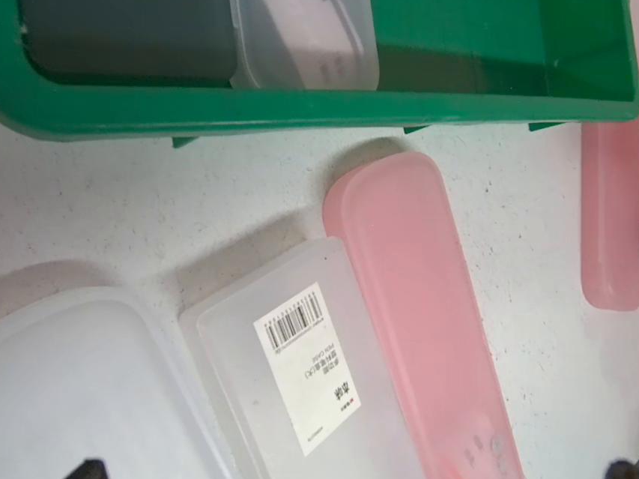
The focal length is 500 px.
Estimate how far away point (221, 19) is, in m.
0.185
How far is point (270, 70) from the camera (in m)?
0.205
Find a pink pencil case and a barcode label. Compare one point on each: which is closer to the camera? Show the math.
Pink pencil case: pixel (386, 205), depth ~ 24.8 cm
Barcode label: pixel (297, 336), depth ~ 19.9 cm
Comparison: 19.9 < 24.8
Closer: barcode label
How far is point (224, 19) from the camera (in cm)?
18.6
